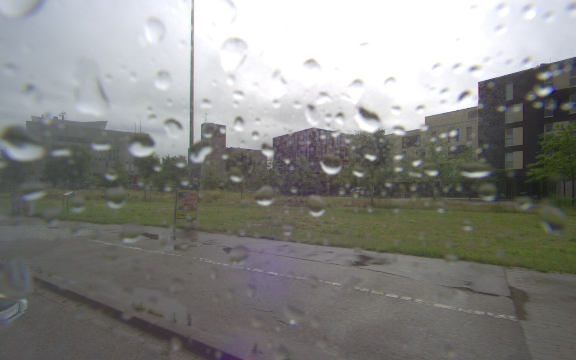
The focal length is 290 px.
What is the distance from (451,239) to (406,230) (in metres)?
1.67

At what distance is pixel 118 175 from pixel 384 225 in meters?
59.1

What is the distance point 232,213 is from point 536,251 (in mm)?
11675

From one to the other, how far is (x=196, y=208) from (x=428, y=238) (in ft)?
23.0

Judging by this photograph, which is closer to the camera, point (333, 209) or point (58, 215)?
point (58, 215)

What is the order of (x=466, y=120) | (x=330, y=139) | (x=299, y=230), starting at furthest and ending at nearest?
(x=330, y=139) > (x=466, y=120) > (x=299, y=230)

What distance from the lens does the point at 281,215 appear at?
14.1 m

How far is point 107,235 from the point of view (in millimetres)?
7963

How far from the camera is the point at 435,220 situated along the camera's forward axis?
43.2ft

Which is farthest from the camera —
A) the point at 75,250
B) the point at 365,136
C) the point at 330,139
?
the point at 330,139

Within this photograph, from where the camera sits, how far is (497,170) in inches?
1353

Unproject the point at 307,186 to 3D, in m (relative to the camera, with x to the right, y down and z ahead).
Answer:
(2.73, 0.11, 41.38)

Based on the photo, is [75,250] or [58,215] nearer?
[75,250]

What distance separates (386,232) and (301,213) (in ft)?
23.4

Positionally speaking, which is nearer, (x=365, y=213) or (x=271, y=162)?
(x=365, y=213)

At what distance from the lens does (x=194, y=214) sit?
9.50m

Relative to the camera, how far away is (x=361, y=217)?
45.2ft

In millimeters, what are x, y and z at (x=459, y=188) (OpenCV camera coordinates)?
(32921, 559, 56639)

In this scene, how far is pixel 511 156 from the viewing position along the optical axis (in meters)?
39.4

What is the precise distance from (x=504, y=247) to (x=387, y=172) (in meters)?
42.2

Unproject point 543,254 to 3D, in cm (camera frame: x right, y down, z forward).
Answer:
(535, 138, 618)

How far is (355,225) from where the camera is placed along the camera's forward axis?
36.5 feet

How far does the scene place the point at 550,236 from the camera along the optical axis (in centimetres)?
904
